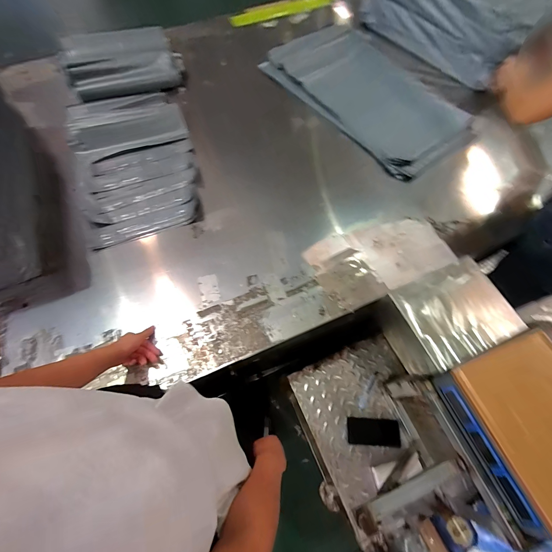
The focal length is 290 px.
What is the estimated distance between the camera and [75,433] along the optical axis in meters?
0.248

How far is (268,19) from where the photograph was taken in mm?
1281

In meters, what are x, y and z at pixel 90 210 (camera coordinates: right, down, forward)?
(-0.532, -0.187, 0.828)

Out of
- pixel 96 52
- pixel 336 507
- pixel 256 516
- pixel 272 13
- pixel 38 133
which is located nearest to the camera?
pixel 256 516

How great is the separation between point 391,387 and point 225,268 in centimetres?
60.0

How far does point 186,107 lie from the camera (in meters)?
0.997

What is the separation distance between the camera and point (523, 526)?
1.771 ft

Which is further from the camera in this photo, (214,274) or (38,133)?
(38,133)

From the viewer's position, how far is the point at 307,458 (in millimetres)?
1289

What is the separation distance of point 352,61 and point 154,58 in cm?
75.4

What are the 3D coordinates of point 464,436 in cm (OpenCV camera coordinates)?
(40.7, 34.6, 62.1)

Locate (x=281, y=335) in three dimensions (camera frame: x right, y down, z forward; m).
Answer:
(0.013, 0.147, 0.709)

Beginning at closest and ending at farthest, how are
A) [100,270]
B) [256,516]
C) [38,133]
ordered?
1. [256,516]
2. [100,270]
3. [38,133]

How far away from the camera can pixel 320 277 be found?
0.772 meters

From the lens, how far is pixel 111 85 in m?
1.014

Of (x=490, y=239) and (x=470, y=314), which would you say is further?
(x=490, y=239)

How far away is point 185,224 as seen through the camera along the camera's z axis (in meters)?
0.839

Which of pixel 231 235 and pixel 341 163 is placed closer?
pixel 231 235

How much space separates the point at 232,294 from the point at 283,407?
0.869 meters

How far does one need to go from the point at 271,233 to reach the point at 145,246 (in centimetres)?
35.7

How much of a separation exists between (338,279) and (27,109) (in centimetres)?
119.7

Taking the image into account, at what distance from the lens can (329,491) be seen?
1.158 m

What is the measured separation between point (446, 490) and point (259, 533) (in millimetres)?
728
